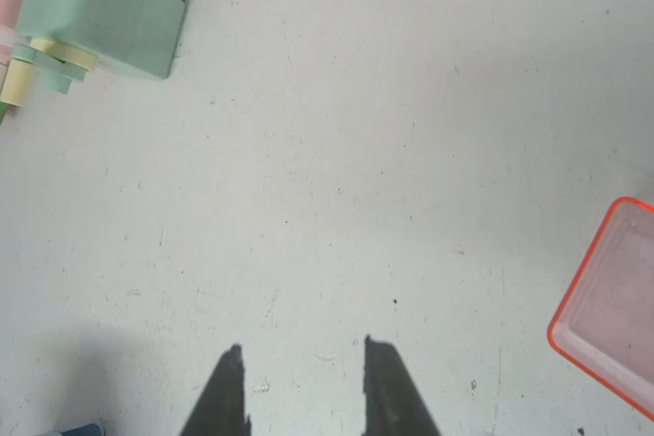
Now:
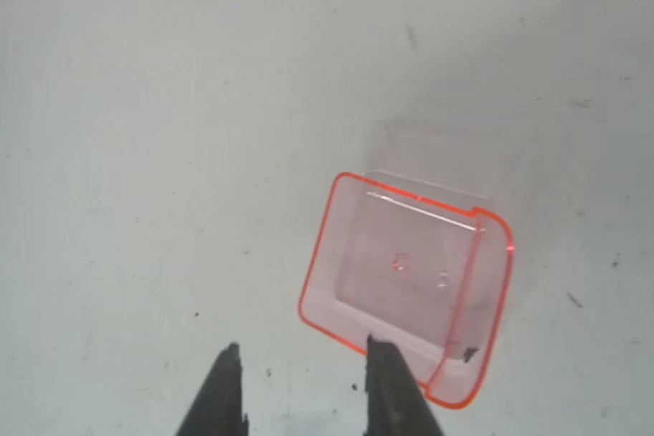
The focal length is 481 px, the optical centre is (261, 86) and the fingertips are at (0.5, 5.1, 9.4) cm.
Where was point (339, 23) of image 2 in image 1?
[613, 29]
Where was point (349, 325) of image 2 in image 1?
[595, 366]
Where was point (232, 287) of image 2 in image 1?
[440, 285]
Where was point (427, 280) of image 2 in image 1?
out of view
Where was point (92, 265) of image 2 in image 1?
[285, 224]
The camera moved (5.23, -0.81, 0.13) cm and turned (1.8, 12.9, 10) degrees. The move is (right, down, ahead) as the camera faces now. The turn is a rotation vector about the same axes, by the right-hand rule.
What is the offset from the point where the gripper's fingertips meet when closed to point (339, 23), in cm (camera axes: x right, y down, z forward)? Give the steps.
Match in image 1: (613, 29)
Lens distortion: small
Corrected for the turn = (613, 29) rotated by (-1.8, -12.9, -10) degrees = (456, 6)
Parallax in x = 456 − 339 = 117 px
Pixels from centre = 456 − 261 = 195 px
Depth = (focal length × move right − pixels from centre × move ahead) ÷ parallax = (481 × 5.23 − 195 × 0.13) ÷ 117 = (2515.63 − 25.35) ÷ 117 = 2490.28 ÷ 117 = 21.3 cm
Right of the camera ≈ 3.4 cm
Down from the camera ≈ -2.6 cm
Offset = (right, down, depth) − fingertips = (3.4, -2.6, 21.3) − (0.5, 5.1, 9.4) = (2.9, -7.7, 11.9) cm
Between the fingers? no
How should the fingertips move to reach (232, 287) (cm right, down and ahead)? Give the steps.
Match in image 1: (440, 285)
Lens distortion: small
Corrected for the turn = (440, 285) rotated by (-1.8, -12.9, -10) degrees = (357, 266)
Parallax in x = 357 − 232 = 125 px
Pixels from centre = 357 − 261 = 96 px
Depth = (focal length × move right − pixels from centre × move ahead) ÷ parallax = (481 × 5.23 − 96 × 0.13) ÷ 125 = (2515.63 − 12.48) ÷ 125 = 2503.15 ÷ 125 = 20.0 cm
Right of the camera ≈ -1.2 cm
Down from the camera ≈ 7.8 cm
Offset = (right, down, depth) − fingertips = (-1.2, 7.8, 20.0) − (0.5, 5.1, 9.4) = (-1.7, 2.7, 10.6) cm
Between the fingers? no
